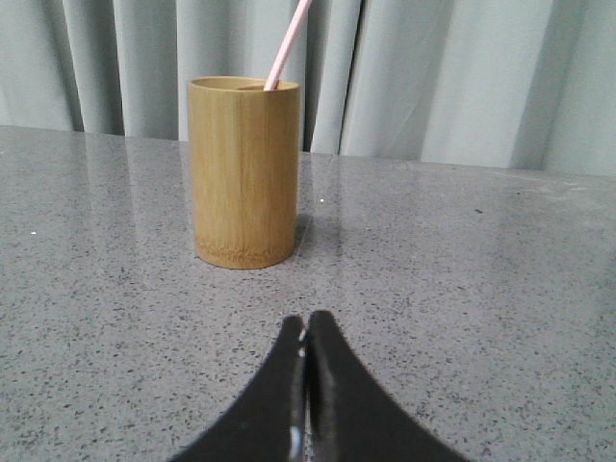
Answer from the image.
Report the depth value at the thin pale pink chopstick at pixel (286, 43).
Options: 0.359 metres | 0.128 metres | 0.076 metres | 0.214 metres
0.359 metres
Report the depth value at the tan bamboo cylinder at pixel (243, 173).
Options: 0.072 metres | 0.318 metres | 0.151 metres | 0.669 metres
0.318 metres
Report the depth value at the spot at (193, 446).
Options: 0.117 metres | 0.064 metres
0.064 metres
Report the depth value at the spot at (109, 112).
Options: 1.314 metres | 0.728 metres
0.728 metres
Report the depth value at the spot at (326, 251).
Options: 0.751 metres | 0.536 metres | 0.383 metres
0.383 metres
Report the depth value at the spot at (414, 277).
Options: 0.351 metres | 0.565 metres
0.351 metres
